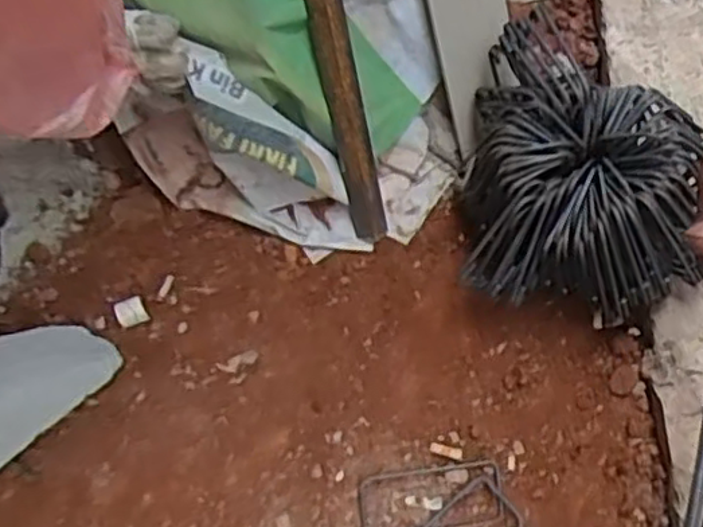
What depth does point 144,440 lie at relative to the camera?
36.48 inches

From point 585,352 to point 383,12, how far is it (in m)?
0.456

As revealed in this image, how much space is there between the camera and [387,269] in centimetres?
97.1

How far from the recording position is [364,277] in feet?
3.184

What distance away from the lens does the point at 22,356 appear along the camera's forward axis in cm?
93.0

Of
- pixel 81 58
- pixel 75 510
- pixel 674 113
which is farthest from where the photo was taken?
pixel 75 510

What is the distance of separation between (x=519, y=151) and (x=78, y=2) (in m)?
0.523

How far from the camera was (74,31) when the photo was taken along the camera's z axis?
0.391 meters

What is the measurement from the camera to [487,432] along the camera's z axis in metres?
0.876

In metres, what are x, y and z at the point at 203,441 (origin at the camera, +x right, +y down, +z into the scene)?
(-0.147, 0.190, 0.902)

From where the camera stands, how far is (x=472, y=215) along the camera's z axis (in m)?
0.946

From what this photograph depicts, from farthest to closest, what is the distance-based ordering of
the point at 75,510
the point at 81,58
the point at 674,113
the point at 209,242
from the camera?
the point at 209,242 → the point at 75,510 → the point at 674,113 → the point at 81,58

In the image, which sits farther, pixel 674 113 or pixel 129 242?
pixel 129 242

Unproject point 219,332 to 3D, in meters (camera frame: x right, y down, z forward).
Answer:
(-0.141, 0.081, 0.978)

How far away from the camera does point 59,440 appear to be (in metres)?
0.960

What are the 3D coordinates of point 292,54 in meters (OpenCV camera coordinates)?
(-0.054, -0.222, 0.887)

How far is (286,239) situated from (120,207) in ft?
0.768

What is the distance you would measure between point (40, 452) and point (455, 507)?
17.81 inches

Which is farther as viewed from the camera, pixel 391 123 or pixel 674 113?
pixel 391 123

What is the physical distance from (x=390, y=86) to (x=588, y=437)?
1.547ft

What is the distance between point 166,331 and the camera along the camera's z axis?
100.1 centimetres

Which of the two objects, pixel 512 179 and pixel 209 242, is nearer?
pixel 512 179

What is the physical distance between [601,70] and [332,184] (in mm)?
411
